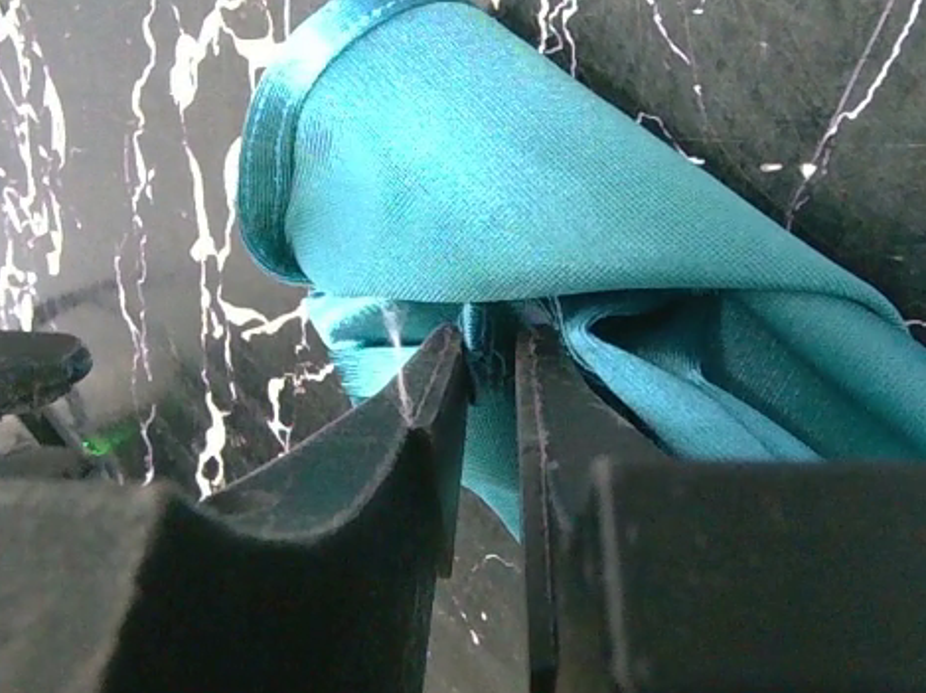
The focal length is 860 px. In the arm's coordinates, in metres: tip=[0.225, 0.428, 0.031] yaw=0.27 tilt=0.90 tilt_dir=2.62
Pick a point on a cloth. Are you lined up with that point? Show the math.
Cloth: at (459, 192)
Going straight down, the gripper lands at: (487, 342)
Offset right in the image ≈ 0.008 m, ignoring height (the point only appears left of the landing spot because of the viewpoint)
Offset up in the image ≈ 0.031 m
Image right, in the arm's axes = (cos(yaw), sin(yaw)) = (cos(0.27), sin(0.27)) = (0.964, 0.267)
Image up, in the arm's axes = (-sin(yaw), cos(yaw)) = (-0.267, 0.964)
Move = offset right × image right + offset up × image up = 0.008 × (0.964, 0.267) + 0.031 × (-0.267, 0.964) = (-0.001, 0.032) m
Goal = tip + move = (0.225, 0.428) + (-0.001, 0.032) = (0.224, 0.460) m
Length of the move = √((-0.001)² + 0.032²) = 0.032 m
Lined up (within 0.02 m)? 0.032 ≥ 0.02, so no
